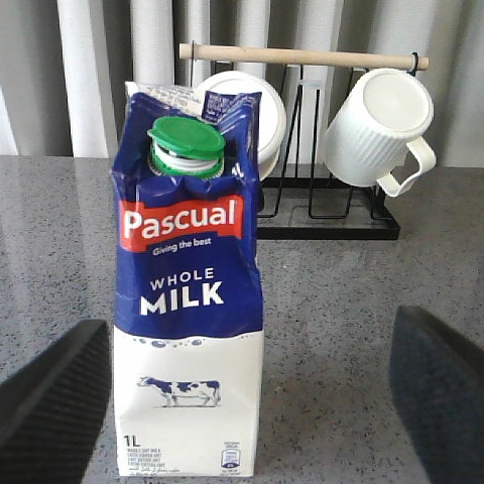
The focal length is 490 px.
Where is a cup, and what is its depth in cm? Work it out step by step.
Position in the image: (384, 116)
Opposite edges: (356, 186), (419, 84)
Size in pixels = √((419 - 356)² + (186 - 84)²) = 120 px
True size ≈ 11.3 cm
Depth = focal length × true size / size in pixels = 490 × 11.3 / 120 = 46.1 cm
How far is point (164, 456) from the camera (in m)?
0.262
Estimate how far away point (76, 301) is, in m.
0.398
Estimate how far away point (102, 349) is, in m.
0.101
